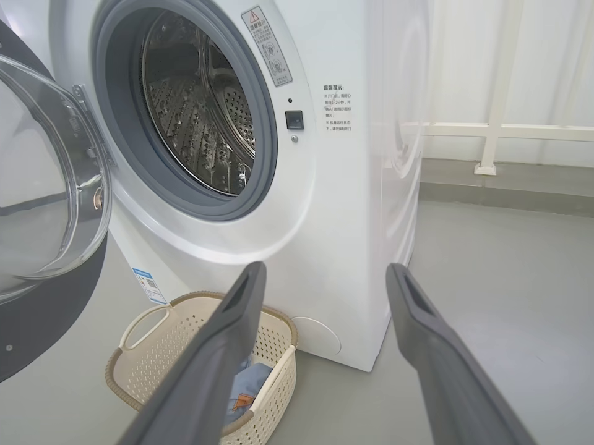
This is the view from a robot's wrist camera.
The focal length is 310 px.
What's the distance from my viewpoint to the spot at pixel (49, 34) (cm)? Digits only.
48
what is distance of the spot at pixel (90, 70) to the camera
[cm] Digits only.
51
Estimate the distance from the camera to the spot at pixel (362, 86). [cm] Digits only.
31
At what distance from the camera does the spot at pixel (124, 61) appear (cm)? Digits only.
52
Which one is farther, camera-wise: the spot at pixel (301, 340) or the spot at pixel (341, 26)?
spot at pixel (301, 340)
